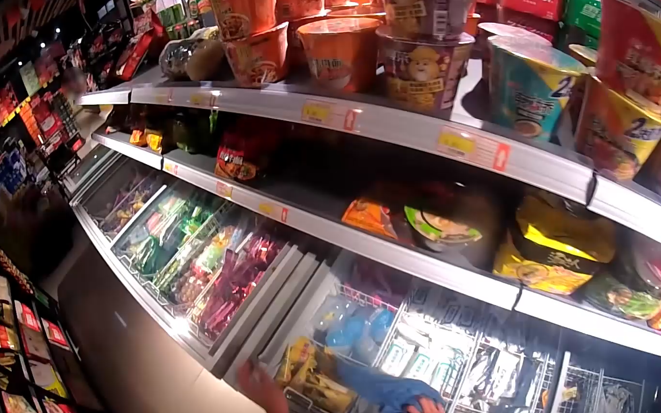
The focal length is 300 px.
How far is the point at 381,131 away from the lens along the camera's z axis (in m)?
0.399

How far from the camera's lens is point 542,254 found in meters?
0.400

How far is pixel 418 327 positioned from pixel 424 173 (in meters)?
0.580

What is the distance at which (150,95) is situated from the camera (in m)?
0.698

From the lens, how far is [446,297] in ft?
3.450

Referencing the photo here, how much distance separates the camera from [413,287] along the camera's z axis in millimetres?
1045

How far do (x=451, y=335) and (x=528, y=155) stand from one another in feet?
2.734

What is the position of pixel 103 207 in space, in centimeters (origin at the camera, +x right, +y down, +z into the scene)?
(-166.9, -1.5, 171.7)

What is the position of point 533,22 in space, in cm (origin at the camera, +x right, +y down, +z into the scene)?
(58.5, -56.5, 60.6)

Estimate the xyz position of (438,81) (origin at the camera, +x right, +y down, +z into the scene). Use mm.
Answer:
(136, -164, 345)

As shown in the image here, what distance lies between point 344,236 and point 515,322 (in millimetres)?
746

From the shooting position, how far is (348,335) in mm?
1022

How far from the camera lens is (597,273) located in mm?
384

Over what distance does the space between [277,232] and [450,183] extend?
784 millimetres

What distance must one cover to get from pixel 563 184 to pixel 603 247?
21.7 cm

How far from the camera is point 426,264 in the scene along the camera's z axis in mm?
568

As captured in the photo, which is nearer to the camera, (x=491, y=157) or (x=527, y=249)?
(x=491, y=157)

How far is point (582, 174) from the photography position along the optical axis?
0.927 feet

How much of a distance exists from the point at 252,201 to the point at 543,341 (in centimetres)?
107.1
